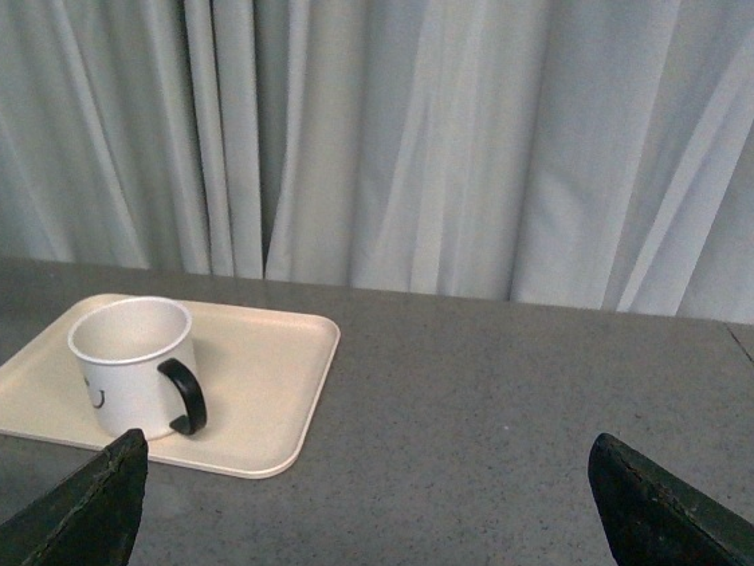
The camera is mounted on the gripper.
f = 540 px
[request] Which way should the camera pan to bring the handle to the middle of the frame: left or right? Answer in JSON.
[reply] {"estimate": "left"}
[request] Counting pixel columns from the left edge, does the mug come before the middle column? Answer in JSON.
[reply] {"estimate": "yes"}
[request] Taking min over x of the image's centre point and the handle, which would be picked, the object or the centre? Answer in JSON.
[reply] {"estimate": "the object"}
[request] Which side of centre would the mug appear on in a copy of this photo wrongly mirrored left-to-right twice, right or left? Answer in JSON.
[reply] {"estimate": "left"}
